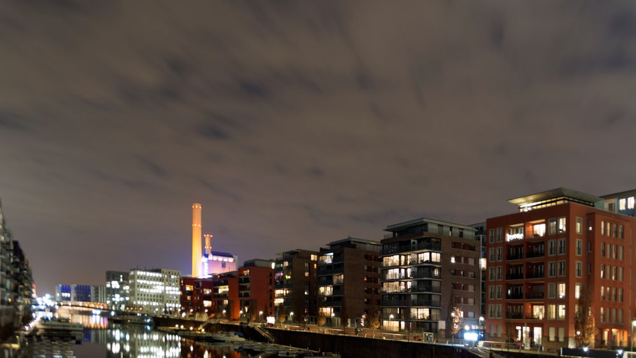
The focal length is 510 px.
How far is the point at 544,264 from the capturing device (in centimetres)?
7638

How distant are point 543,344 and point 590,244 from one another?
51.8ft

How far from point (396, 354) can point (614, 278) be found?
33.7 m

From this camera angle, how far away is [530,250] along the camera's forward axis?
79.3 m

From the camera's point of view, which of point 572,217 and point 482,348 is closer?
point 482,348

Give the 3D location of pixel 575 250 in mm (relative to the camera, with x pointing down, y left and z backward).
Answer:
(10114, -36737, -72062)

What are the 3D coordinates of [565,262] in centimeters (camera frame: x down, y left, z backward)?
(1201, -3553, -7256)

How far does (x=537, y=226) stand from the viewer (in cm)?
7981

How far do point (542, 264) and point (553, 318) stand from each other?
8.30 metres

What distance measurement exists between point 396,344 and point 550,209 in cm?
3088

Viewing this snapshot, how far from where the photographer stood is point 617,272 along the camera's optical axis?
7369 cm

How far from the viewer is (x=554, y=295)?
7319cm

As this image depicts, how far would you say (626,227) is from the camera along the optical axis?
2982 inches

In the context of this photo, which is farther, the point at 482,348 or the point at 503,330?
the point at 503,330

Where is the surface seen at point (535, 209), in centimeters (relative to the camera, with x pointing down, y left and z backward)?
(482, -3386, -7888)

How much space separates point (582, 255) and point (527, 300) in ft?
35.8

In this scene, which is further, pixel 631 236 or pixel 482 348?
pixel 631 236

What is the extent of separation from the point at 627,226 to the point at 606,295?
38.3 ft

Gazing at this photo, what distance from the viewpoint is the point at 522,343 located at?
6888cm

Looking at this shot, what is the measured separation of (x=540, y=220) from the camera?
258ft

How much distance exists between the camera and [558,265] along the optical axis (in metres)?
73.6
